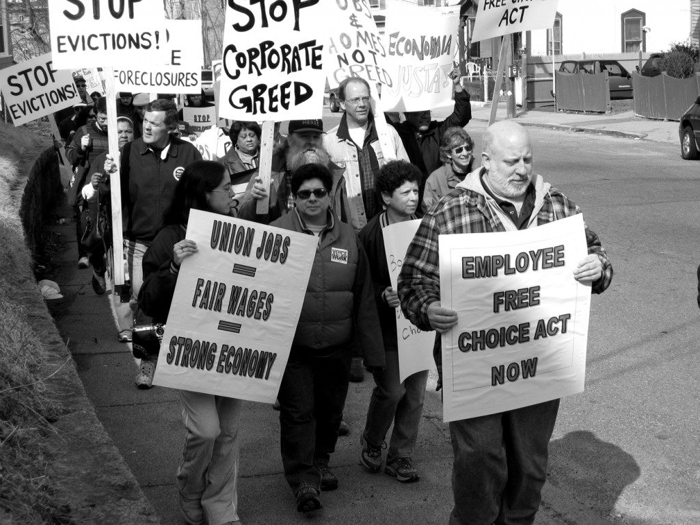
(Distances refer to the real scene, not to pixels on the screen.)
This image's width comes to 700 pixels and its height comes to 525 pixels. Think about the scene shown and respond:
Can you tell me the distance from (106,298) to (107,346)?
184cm

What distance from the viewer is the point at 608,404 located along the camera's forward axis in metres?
6.09

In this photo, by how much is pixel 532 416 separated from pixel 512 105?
29808mm

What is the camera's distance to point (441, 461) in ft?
17.7

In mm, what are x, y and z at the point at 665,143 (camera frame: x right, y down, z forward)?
(7377, -2773, 21984)

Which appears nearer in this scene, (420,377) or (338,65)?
(420,377)

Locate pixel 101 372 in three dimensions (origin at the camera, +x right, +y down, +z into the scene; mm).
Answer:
(-1890, 835, 7152)

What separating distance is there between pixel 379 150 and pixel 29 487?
393cm

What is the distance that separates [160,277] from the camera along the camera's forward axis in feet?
14.7

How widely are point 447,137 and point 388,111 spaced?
6.97ft

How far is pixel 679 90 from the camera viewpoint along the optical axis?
26.1m

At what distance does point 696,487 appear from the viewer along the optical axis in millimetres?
4844

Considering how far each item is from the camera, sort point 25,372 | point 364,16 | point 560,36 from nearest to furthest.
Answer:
point 25,372
point 364,16
point 560,36

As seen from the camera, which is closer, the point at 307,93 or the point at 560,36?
the point at 307,93

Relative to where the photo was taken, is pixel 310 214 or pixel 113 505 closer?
pixel 113 505

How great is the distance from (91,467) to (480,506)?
1625 mm

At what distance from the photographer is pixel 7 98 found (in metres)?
12.3

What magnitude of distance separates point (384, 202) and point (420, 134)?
9.17 feet

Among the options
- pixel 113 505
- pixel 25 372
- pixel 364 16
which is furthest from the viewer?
pixel 364 16

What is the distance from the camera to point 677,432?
18.2 feet

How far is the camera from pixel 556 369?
400 cm

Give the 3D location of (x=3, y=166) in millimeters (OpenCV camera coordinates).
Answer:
(-4364, -1208, 11828)

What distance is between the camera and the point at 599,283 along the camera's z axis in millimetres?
3982
